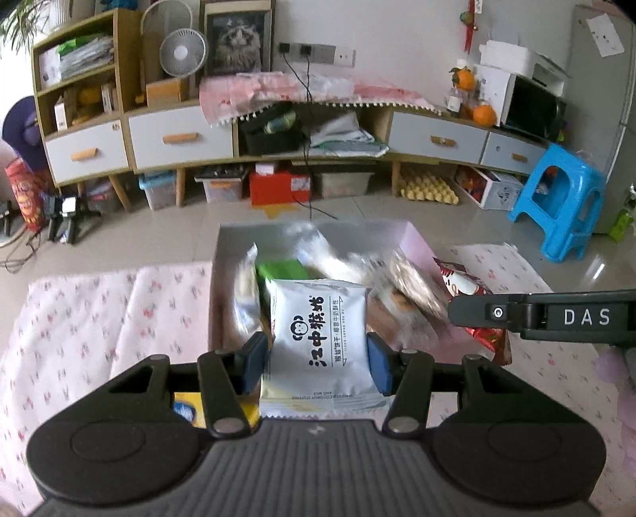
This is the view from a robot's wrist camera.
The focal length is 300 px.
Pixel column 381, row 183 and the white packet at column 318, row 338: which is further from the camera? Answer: Pixel column 381, row 183
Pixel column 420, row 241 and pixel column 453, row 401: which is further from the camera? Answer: Pixel column 420, row 241
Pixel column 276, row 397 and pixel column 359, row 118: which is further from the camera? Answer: Pixel column 359, row 118
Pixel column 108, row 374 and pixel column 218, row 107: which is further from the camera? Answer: Pixel column 218, row 107
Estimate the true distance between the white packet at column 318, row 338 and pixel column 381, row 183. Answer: 123.7 centimeters
